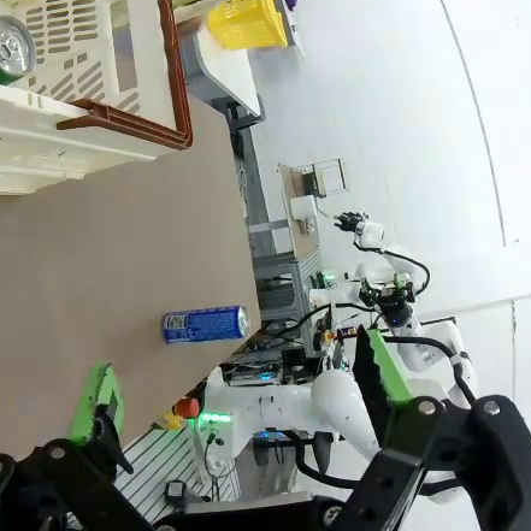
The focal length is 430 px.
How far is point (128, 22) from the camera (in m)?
0.39
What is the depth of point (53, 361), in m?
0.45
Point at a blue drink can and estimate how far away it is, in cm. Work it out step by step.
Position in the image: (205, 325)
Edge pixels: (161, 328), (248, 321)
Span in pixels = sqrt((248 - 161)^2 + (328 - 321)^2) = 87 px
True span: about 13.9 cm
Depth = focal length * true span / span in pixels = 430 * 13.9 / 87 = 68.7 cm
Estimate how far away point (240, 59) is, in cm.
153.5
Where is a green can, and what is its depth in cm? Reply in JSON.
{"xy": [0, 48], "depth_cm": 25.1}
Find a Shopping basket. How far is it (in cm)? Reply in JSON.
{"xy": [55, 134], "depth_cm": 25.6}
